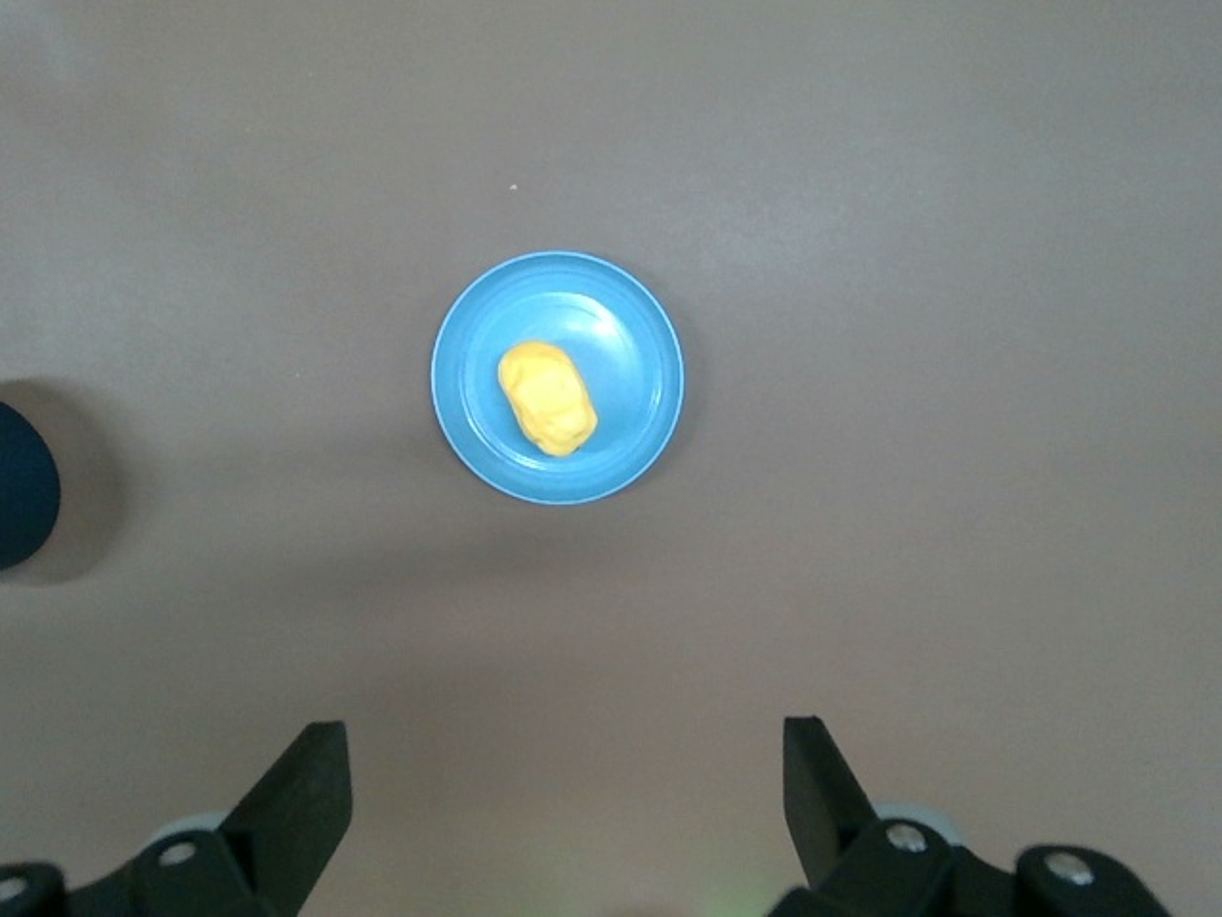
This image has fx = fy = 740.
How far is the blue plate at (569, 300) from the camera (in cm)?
58.6
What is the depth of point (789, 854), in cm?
68.2
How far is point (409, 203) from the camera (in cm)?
57.3
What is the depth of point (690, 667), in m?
0.65
